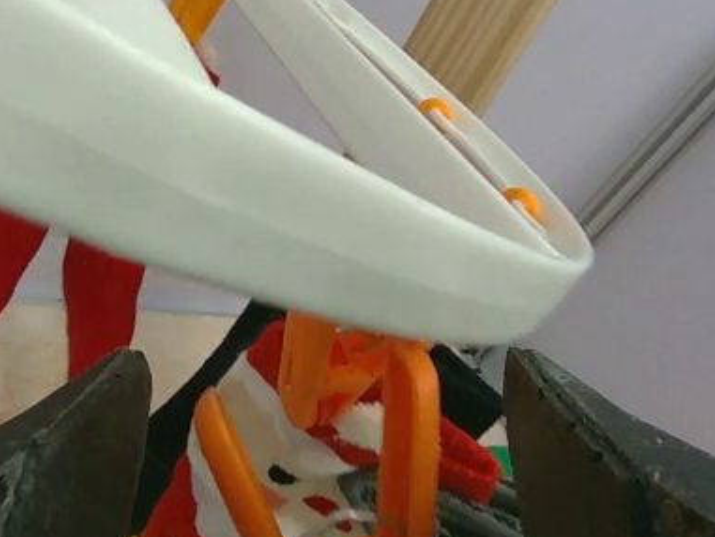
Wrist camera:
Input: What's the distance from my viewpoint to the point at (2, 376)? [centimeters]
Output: 62.1 cm
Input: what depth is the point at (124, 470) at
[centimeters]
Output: 12.6 cm
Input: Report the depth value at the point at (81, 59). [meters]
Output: 0.077 m
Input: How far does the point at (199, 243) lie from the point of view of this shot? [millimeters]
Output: 90 mm
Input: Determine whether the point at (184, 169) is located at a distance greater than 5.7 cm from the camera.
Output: yep
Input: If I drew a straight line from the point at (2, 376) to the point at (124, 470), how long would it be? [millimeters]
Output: 553 mm
